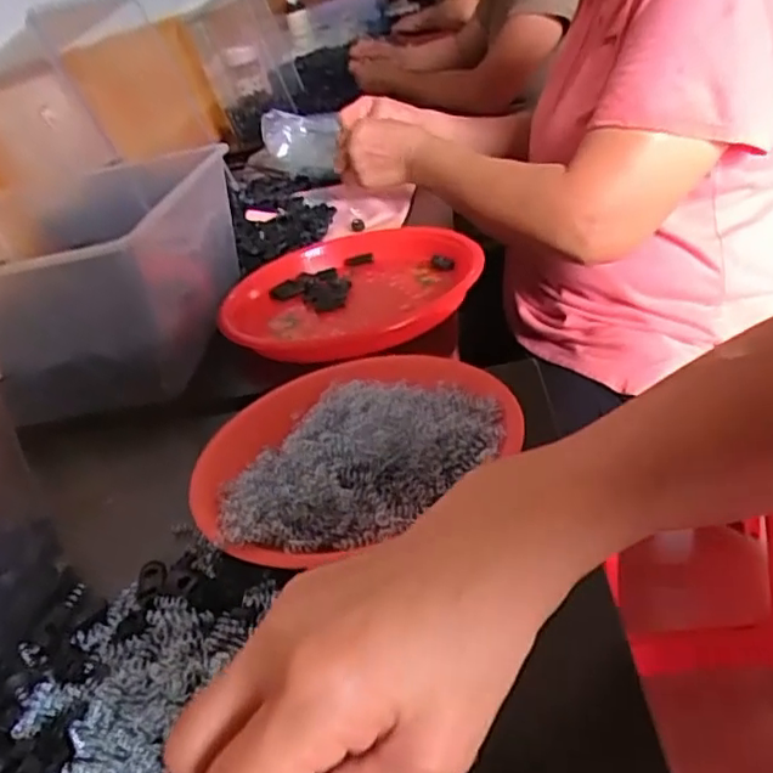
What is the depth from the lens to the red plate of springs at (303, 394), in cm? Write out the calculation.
Opposite edges: (206, 537), (488, 372)
Real span across the line of sight ~ 20.0 cm
Apparent span = sqrt((488 - 206)**2 + (537 - 372)**2) = 327 px
Focal length ~ 730 px
Depth = focal length * real span / apparent span = 730 * 20.0 / 327 = 44.6 cm
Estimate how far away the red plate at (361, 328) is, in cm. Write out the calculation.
Opposite edges: (219, 327), (485, 260)
Real span across the line of sight ~ 25.2 cm
Apparent span = sqrt((485 - 219)**2 + (327 - 260)**2) = 274 px
Depth = focal length * real span / apparent span = 730 * 25.2 / 274 = 67.1 cm
